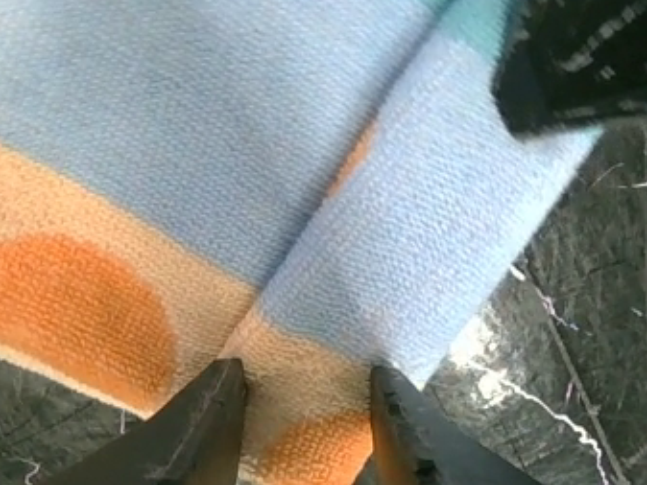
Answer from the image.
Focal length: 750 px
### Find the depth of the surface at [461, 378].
6.5 inches.

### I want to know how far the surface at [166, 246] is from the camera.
5.5 inches.

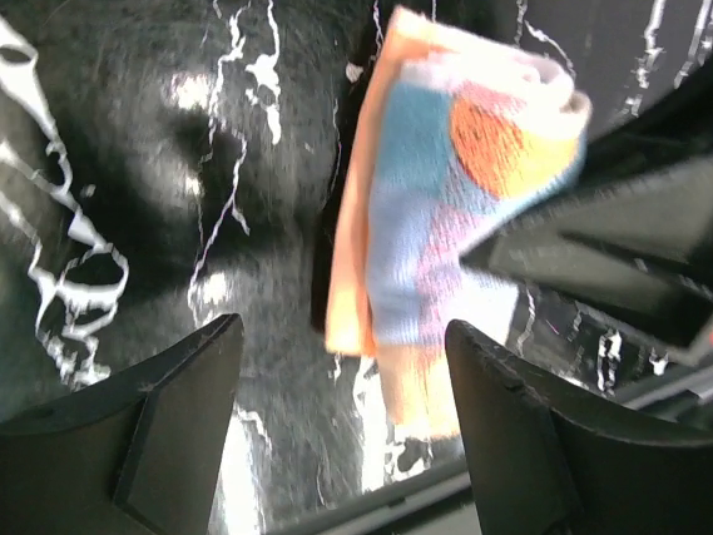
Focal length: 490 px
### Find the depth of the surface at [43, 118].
5.1 inches.

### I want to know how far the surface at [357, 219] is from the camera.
6.7 inches.

